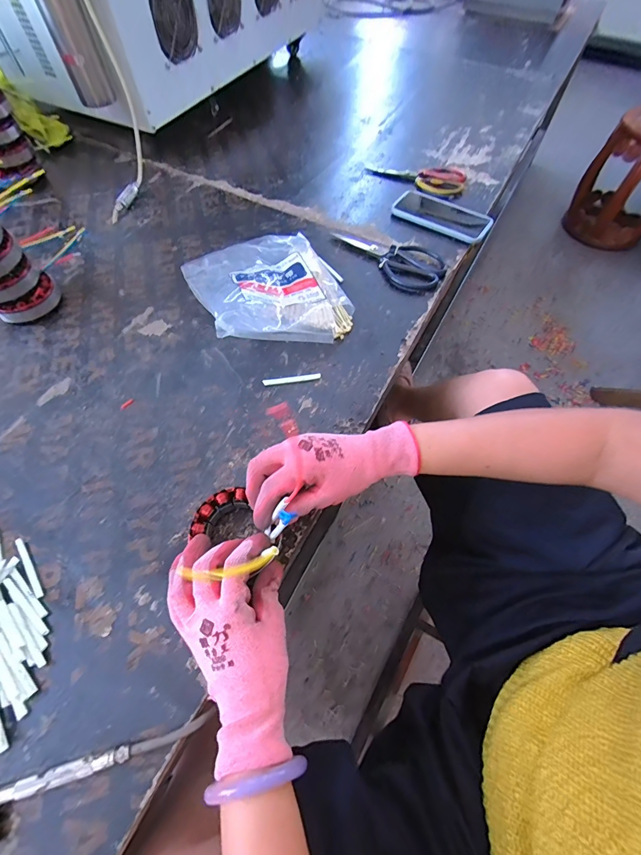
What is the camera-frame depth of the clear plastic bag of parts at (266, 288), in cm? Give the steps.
Edges: (190, 288), (342, 288)
Actual size across the line of sight ≈ 21.8 cm
Size in the image = 342 - 190 = 152 px
Focal length ≈ 360 px
Distance from the camera = focal length * actual size / size in the image = 360 * 21.8 / 152 = 51.6 cm
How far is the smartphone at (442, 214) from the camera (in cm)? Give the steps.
Edges: (396, 200), (486, 234)
Actual size across the line of sight ≈ 17.2 cm
Size in the image = sqrt((486 - 396)^2 + (234 - 200)^2) = 96 px
Distance from the camera = focal length * actual size / size in the image = 360 * 17.2 / 96 = 64.5 cm
